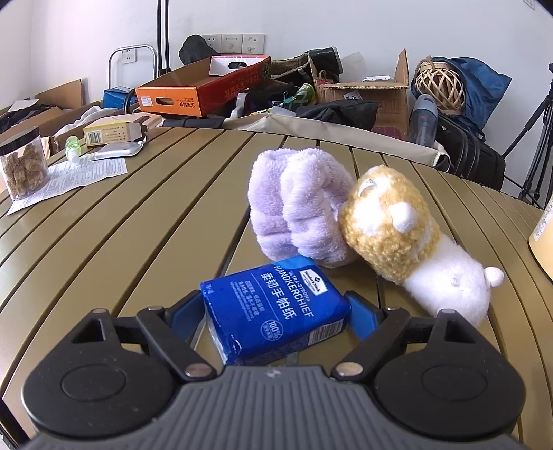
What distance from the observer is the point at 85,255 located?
184 mm

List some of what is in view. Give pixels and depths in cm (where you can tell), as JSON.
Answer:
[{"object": "slatted table", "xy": [138, 222], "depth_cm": 22.8}, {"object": "yellow-white plush toy", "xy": [408, 242], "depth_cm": 12.8}, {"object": "blue handkerchief tissue pack", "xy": [273, 312], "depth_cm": 12.4}, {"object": "purple plush", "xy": [297, 215], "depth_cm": 14.8}, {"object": "snack jar", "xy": [22, 166]}, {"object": "small box", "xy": [111, 133], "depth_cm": 38.7}]

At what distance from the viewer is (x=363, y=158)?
407 millimetres

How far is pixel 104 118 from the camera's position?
418mm

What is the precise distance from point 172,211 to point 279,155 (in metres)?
0.136

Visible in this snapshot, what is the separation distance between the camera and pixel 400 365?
57mm

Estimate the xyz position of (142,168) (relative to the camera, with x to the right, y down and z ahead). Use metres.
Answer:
(-0.188, -0.089, 0.323)

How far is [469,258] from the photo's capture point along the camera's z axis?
0.457ft

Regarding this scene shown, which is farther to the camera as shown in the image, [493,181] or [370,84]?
[493,181]

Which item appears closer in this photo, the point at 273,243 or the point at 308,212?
the point at 308,212

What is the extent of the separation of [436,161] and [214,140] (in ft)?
1.471

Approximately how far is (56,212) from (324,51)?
812mm

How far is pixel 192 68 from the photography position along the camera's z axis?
67.0cm

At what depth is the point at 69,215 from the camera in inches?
8.93

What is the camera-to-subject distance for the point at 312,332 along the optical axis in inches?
4.85

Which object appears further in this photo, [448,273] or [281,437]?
[448,273]

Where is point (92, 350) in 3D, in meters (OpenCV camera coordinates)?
(-0.054, 0.035, 0.056)

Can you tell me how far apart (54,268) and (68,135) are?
0.567 metres
